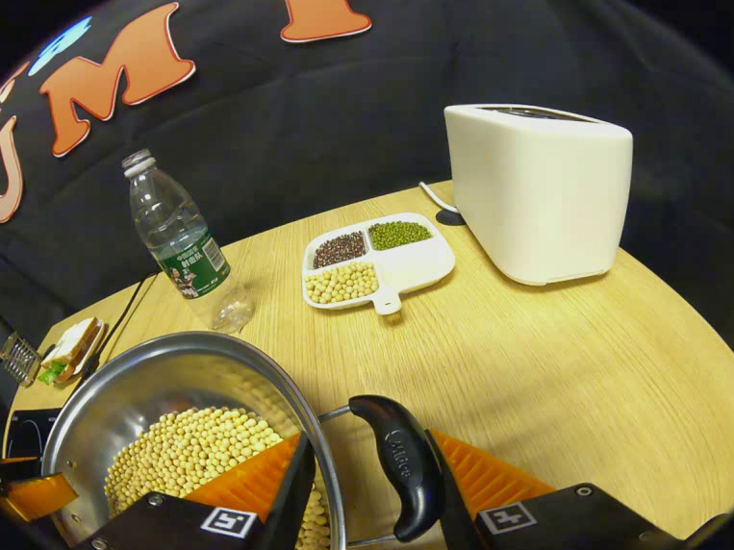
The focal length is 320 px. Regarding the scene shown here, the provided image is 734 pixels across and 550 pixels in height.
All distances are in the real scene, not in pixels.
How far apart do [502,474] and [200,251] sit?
28.3cm

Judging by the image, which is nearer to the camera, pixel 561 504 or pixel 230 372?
pixel 561 504

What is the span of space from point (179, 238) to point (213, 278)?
56 millimetres

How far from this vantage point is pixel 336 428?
193 mm

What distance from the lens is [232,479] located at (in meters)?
0.084

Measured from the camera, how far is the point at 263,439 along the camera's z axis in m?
0.169

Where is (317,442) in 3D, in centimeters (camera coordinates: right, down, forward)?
(-2.1, 7.9, 11.5)

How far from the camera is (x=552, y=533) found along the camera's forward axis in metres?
0.042

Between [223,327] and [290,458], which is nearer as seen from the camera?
[290,458]

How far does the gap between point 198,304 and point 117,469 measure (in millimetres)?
198

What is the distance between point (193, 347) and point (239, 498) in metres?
0.137

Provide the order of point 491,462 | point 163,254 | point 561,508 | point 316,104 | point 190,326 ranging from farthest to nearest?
1. point 316,104
2. point 190,326
3. point 163,254
4. point 491,462
5. point 561,508

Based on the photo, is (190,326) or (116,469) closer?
(116,469)

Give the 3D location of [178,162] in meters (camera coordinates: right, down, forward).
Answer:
(-0.334, -0.249, 0.473)

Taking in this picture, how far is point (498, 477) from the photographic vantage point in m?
0.081

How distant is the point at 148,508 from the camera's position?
49 millimetres

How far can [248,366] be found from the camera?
6.48 inches

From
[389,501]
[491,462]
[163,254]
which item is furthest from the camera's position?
[163,254]

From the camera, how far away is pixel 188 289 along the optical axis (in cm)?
26.4

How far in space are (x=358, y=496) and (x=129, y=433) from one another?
0.200m

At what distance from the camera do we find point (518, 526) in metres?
0.048

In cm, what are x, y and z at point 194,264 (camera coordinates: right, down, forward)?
(-15.3, -1.6, 25.6)

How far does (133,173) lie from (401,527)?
0.320 m
